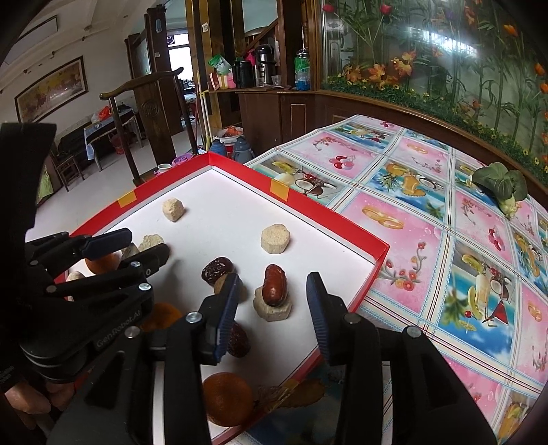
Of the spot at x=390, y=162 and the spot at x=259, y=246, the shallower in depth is the spot at x=259, y=246.
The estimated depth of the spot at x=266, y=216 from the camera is 222 mm.
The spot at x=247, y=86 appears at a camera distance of 1390 mm.
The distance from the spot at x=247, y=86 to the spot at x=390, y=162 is 1501 mm.
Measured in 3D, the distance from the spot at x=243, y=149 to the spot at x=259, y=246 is 1509 mm.
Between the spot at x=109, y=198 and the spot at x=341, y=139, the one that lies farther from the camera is the spot at x=109, y=198.
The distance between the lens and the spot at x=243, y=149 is 1558 mm.
